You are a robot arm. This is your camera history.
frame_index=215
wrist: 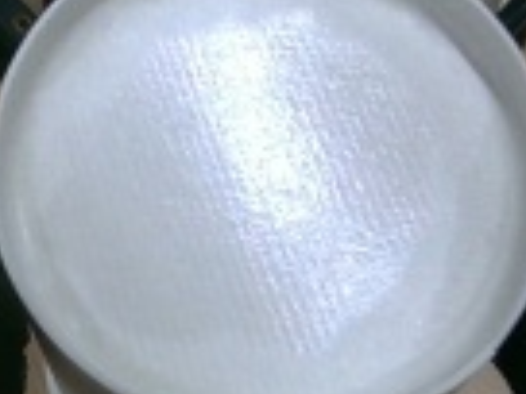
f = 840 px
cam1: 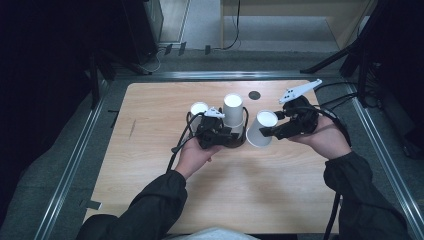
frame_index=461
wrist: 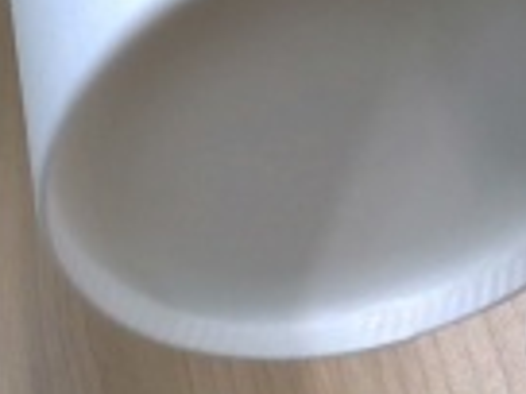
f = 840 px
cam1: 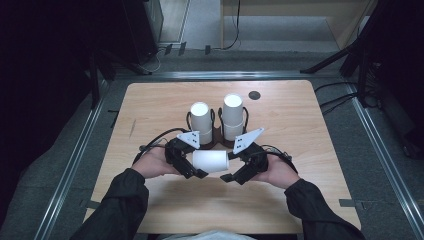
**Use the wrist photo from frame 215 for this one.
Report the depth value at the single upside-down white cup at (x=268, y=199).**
84 mm.

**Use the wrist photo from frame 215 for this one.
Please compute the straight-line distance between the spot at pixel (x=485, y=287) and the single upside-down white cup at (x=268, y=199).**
22 mm.

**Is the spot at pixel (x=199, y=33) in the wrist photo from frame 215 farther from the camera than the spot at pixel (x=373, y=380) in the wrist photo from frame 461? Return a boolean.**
False

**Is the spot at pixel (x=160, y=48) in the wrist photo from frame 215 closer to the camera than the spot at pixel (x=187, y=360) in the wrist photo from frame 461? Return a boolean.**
True

